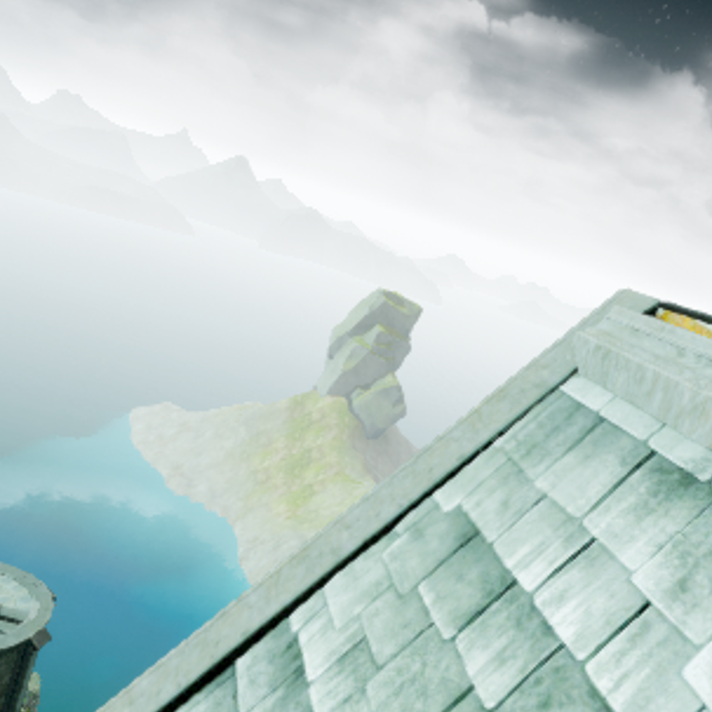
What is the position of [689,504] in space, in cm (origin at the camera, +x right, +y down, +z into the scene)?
(181, 79, 395)

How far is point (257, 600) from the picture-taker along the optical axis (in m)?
5.97

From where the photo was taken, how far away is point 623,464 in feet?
14.8

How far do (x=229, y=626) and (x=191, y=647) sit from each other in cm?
36

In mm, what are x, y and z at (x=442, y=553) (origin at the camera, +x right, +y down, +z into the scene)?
(601, 1277, 5027)

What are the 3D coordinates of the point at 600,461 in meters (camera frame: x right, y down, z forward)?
(1.57, 0.66, 4.69)

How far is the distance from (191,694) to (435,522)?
2.11m

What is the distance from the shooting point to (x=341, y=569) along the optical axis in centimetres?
566

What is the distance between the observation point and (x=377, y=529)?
18.6 ft

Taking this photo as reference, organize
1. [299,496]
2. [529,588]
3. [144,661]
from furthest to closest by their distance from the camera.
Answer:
[299,496] > [144,661] > [529,588]

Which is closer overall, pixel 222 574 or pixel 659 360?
pixel 659 360

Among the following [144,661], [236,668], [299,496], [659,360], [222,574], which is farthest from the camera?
[299,496]

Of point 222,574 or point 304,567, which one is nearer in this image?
point 304,567

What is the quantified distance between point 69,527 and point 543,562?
83.8 metres

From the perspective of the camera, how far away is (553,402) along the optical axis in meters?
5.54

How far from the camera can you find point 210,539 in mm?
80589

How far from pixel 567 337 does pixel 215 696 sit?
3.71 meters

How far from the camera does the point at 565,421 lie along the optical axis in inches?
207

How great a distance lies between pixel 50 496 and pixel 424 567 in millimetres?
86285

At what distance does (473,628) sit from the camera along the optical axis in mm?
4337

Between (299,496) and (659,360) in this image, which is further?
(299,496)

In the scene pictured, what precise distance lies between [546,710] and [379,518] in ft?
7.61

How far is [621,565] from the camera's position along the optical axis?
3950 mm
